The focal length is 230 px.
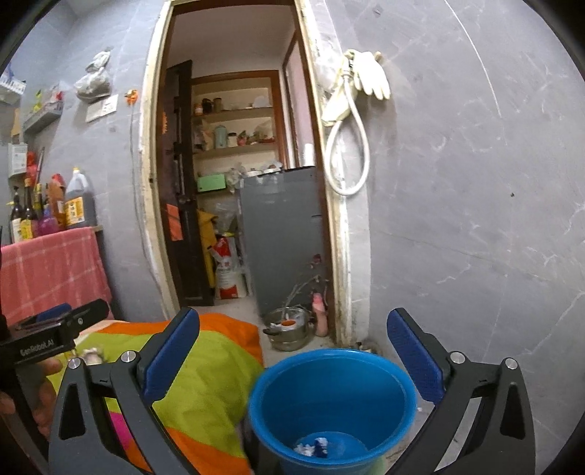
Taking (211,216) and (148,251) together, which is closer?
(148,251)

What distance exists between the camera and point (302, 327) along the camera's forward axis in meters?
1.03

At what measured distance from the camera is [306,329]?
1.06 m

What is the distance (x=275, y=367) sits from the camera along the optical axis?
0.38 meters

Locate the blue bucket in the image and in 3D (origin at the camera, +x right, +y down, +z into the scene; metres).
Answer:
(329,395), at (0.087, 0.340, 0.416)

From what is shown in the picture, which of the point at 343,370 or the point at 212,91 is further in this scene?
the point at 212,91

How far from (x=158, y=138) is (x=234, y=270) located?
3.824ft

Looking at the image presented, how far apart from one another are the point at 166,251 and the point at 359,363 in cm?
77.5

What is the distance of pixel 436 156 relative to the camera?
1.503 ft

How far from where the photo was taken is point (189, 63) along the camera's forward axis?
127.5 centimetres

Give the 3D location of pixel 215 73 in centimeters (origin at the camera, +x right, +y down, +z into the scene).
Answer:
(-73.3, -167.9, 165.2)

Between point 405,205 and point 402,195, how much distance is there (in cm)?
3.5

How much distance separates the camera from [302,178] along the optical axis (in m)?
1.19

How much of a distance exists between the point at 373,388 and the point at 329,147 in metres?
0.68

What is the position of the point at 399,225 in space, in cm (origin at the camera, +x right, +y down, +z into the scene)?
(35.9, -5.8, 67.7)

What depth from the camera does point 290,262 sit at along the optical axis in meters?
1.24

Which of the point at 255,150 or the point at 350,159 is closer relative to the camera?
the point at 350,159

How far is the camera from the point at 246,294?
1749 mm
